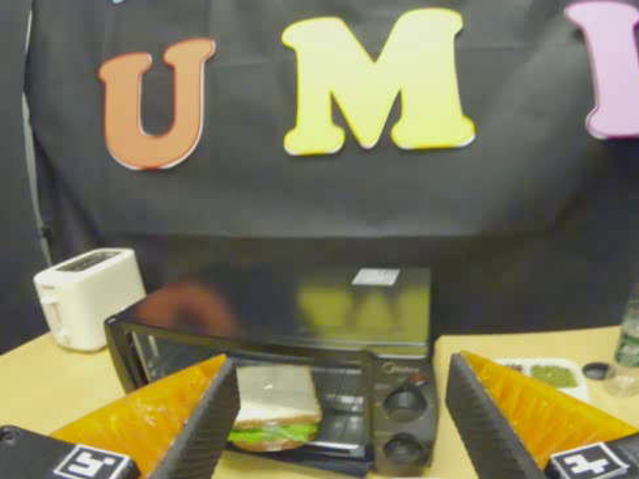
- Which of the point at (166,368) and the point at (317,98) is at the greater distance from the camera?
A: the point at (317,98) B: the point at (166,368)
- A
- Does the camera see the point at (197,418) at a greater distance than the point at (17,84)?
A: Yes B: No
- B
- The point at (118,443) is how far from the camera?
A: 31.1 cm B: 20.3 cm C: 8.6 cm D: 13.2 cm
- C
- what depth is the point at (212,181) at
A: 158.0 cm B: 43.2 cm C: 82.6 cm D: 302.1 cm
- C
